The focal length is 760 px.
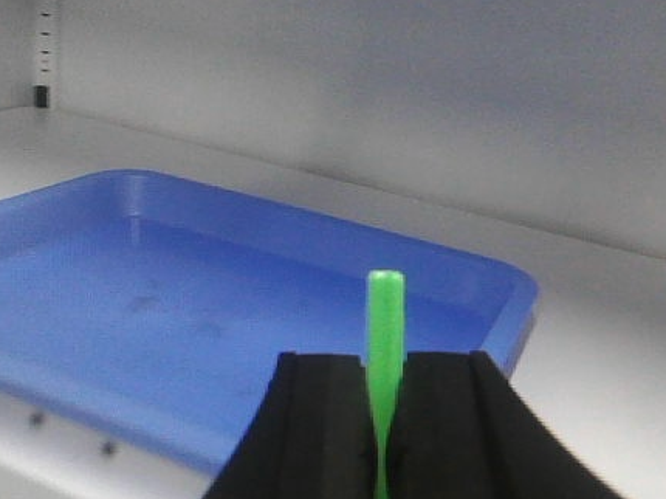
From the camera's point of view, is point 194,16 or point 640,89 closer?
point 640,89

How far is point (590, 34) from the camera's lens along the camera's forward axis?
1.985 ft

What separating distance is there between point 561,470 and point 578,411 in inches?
13.17

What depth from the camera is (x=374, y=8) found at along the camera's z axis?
0.676m

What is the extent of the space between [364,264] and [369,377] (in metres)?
0.409

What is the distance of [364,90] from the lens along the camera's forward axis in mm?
705

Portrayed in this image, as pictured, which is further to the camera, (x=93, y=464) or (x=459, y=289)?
(x=459, y=289)

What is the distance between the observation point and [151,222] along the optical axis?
1.882ft

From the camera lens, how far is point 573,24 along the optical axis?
0.608m

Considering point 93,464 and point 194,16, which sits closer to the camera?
point 93,464

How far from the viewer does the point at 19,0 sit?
808mm

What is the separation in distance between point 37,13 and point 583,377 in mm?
684

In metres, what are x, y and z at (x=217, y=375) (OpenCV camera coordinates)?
(-0.057, 0.062, 0.390)

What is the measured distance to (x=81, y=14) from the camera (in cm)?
81.3

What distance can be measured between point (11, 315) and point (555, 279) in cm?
36.2

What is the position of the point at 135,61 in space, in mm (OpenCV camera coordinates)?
(-205, -197, 803)

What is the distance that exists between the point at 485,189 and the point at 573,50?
14.4cm

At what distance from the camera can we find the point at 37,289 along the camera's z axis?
0.458 meters

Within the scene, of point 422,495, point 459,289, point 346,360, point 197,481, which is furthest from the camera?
point 459,289

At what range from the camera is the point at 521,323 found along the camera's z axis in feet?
1.362

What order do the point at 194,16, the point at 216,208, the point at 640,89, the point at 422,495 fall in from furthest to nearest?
the point at 194,16 → the point at 640,89 → the point at 216,208 → the point at 422,495

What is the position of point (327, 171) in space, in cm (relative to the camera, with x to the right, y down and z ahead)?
(-0.6, -7.7, 74.6)

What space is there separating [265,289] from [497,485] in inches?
15.91
